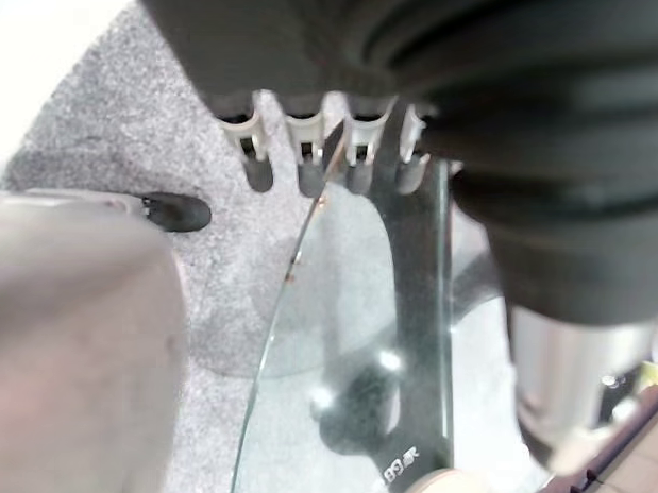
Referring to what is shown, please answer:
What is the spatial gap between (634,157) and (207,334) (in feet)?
2.341

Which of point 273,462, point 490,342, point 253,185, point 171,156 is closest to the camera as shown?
point 253,185

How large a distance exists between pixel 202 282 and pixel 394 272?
418 millimetres

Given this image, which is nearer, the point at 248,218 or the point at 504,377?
the point at 504,377

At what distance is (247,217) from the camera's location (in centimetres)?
69.1

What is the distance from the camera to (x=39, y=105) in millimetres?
537

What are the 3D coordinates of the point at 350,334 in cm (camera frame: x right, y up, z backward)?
(2.5, -10.5, -38.8)

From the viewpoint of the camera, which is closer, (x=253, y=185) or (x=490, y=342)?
(x=253, y=185)

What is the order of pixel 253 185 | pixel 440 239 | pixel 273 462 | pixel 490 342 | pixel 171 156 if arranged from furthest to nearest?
pixel 171 156
pixel 490 342
pixel 440 239
pixel 273 462
pixel 253 185

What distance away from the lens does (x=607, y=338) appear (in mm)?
62

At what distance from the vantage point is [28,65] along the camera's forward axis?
527 millimetres

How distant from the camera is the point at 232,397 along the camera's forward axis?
2.302 feet

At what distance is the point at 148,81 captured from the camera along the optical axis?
60.0 centimetres

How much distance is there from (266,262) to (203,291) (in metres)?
0.138

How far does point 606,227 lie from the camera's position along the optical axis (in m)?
0.046

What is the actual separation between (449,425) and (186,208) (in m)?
0.554

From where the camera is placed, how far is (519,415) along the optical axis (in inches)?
3.71

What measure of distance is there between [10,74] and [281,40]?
2.263 ft

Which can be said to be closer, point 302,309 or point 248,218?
point 302,309

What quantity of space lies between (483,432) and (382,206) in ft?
1.387

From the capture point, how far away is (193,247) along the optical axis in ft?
2.125

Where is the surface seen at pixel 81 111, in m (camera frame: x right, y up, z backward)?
(-0.400, 0.218, -0.561)

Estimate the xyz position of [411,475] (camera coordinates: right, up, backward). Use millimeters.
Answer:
(111, -309, -428)
